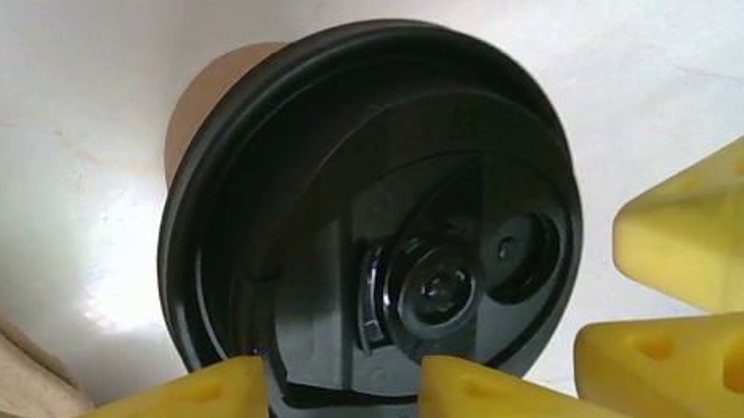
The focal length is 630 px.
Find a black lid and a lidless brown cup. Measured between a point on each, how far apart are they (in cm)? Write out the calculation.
Black lid: at (372, 212), depth ~ 10.3 cm
Lidless brown cup: at (209, 76), depth ~ 18.9 cm
Gap in the image plane ~ 5.5 cm
Depth gap = 18.9 - 10.3 = 8.6 cm
Distance = sqrt(gap in the image plane**2 + depth gap**2) = sqrt(5.5**2 + 8.6**2) = 10.2 cm
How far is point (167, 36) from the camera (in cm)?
18.3
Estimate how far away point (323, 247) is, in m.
0.101
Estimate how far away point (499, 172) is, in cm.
11.3
